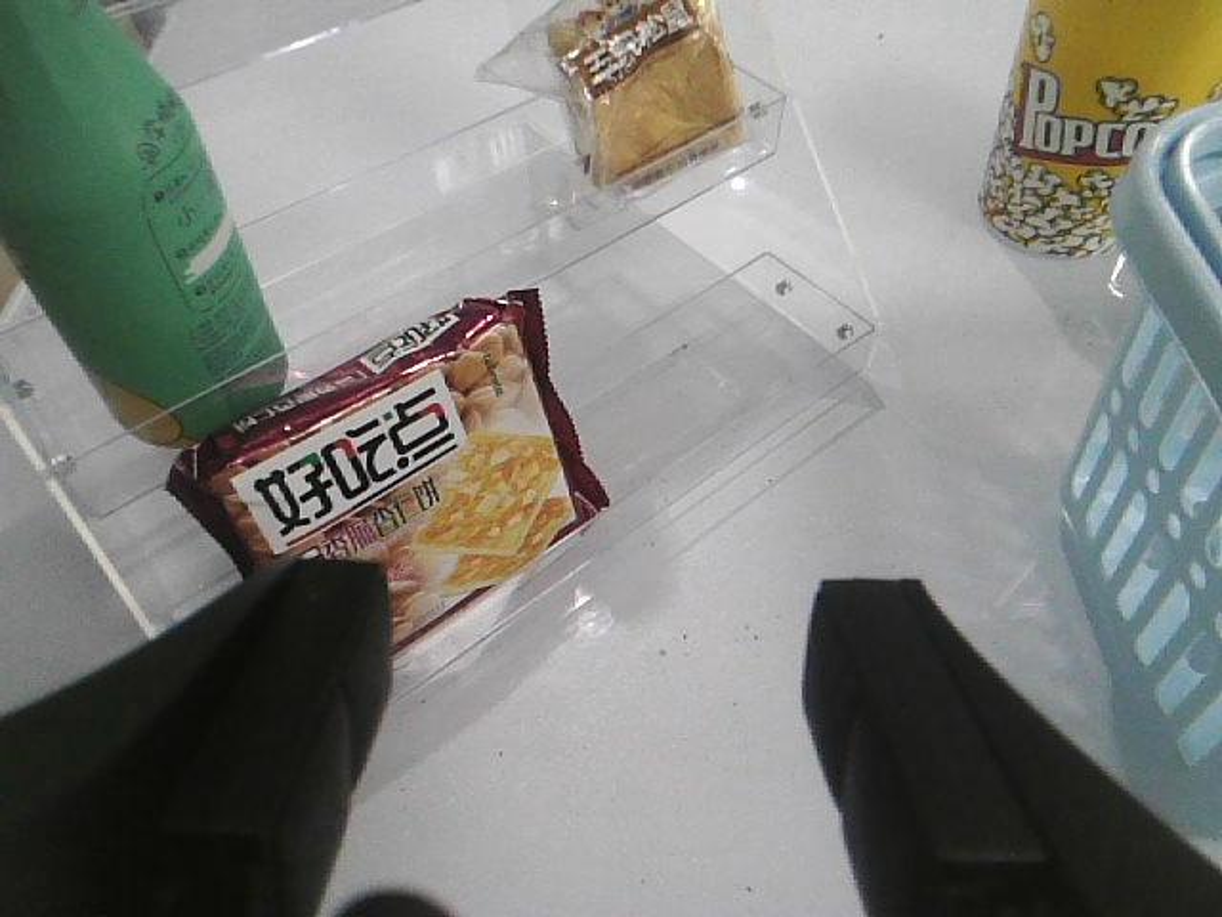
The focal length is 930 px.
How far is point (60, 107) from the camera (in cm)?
25.0
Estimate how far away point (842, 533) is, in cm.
43.4
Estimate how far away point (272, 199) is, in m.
0.600
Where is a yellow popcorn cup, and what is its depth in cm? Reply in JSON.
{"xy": [1104, 67], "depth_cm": 45.6}
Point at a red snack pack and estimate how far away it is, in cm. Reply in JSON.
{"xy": [426, 459], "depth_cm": 34.7}
